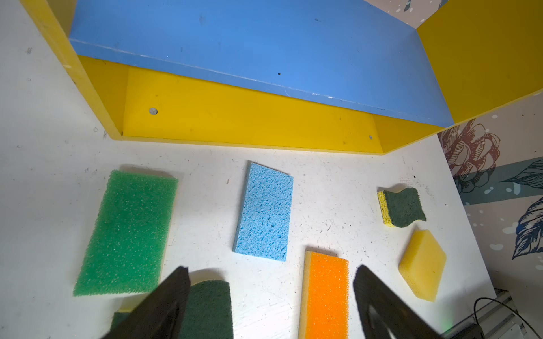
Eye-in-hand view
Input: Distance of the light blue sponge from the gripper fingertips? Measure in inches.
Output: 7.2 inches
